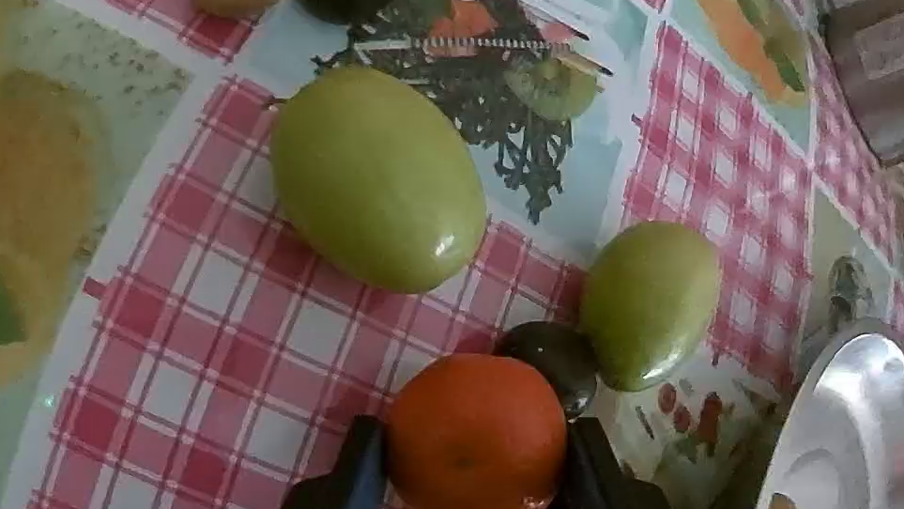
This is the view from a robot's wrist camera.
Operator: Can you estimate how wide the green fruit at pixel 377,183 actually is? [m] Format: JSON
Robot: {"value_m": 0.050}
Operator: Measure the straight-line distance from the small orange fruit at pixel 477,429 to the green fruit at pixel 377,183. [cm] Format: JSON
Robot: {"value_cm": 5.1}
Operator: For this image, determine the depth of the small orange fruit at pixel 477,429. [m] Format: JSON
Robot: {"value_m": 0.108}
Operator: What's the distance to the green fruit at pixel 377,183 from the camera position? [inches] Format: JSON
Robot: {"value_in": 4.3}
